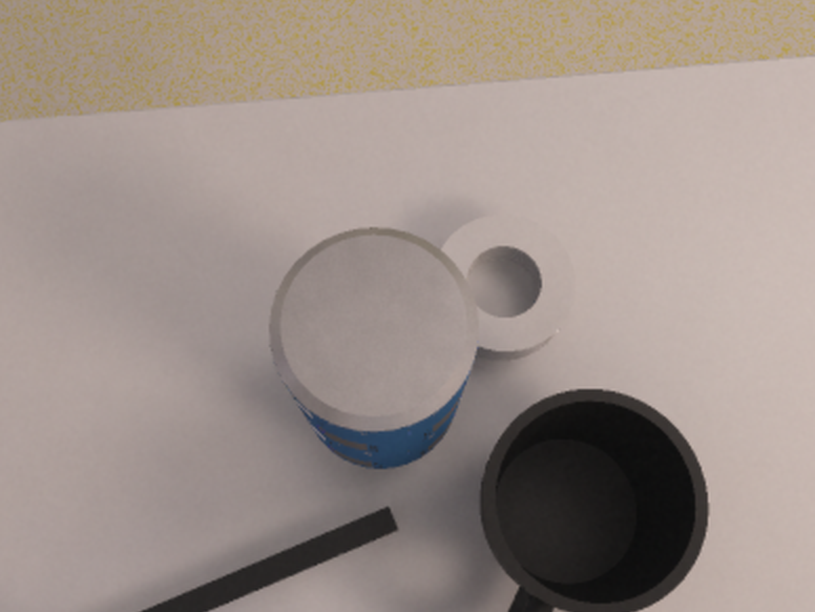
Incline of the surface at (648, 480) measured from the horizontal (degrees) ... 83
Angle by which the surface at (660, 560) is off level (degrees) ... 86
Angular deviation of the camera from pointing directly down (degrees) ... 15
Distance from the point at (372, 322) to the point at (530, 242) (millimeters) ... 136
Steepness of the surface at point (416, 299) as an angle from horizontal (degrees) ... 0
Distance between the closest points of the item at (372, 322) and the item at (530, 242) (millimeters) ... 6
